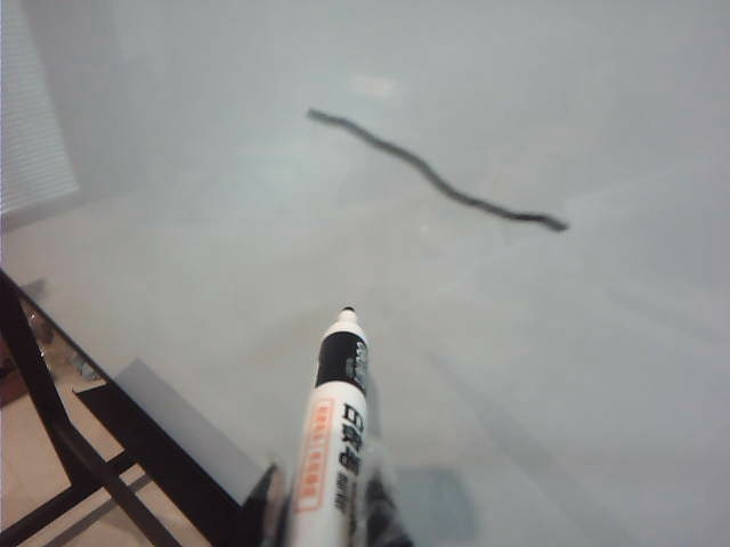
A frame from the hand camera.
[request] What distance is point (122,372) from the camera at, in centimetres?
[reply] 53.2 cm
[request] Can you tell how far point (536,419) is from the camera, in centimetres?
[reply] 18.7 cm
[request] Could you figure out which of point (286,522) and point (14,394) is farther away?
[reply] Point (14,394)
